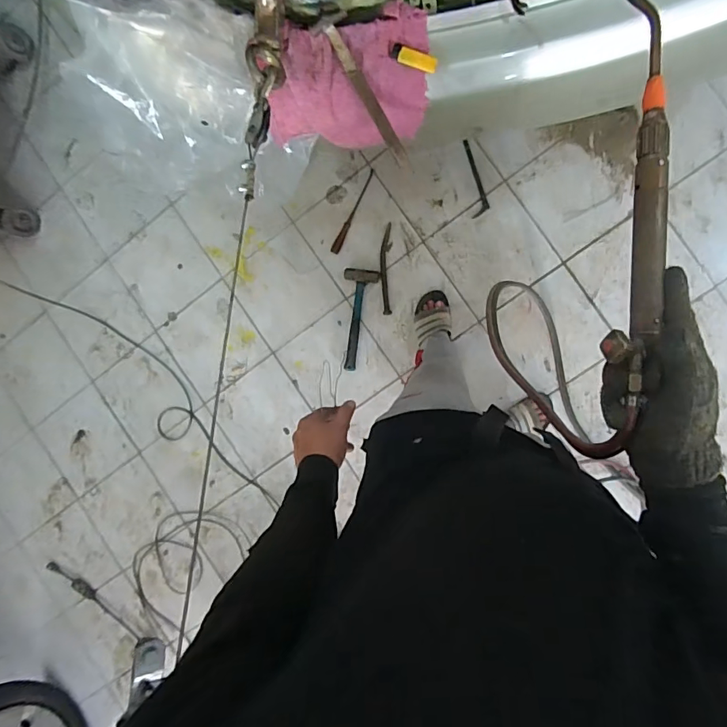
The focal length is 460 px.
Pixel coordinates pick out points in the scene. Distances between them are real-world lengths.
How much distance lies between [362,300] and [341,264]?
0.137 metres

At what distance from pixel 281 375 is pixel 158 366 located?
47.4 cm

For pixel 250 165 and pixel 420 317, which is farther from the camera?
pixel 420 317

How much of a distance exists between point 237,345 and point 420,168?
838mm

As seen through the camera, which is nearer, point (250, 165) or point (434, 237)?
point (250, 165)

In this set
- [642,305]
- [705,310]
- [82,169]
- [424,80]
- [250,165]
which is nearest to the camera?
[642,305]

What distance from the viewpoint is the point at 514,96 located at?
1.330 m

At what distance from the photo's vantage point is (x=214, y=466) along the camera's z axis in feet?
5.467

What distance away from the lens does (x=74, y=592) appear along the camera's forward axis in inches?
75.44

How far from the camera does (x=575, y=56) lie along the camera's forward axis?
0.745 m

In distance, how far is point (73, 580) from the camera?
1.885m

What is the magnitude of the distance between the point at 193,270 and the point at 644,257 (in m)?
1.587

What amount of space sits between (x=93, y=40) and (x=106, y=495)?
150.0 cm

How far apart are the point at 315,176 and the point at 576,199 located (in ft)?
2.803

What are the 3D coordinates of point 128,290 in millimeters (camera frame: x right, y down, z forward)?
(-832, -264, 1773)

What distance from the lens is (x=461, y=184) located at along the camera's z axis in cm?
143.2

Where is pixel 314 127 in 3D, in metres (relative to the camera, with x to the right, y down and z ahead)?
(-0.087, -0.454, 0.902)

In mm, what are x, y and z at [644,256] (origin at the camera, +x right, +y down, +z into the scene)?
(246, -94, 376)

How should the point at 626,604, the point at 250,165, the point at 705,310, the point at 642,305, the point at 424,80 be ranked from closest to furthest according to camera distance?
the point at 626,604, the point at 642,305, the point at 250,165, the point at 424,80, the point at 705,310

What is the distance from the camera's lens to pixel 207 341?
1716 millimetres

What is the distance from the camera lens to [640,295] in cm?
37.8

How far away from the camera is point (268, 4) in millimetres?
758

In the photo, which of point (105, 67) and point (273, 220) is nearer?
point (105, 67)
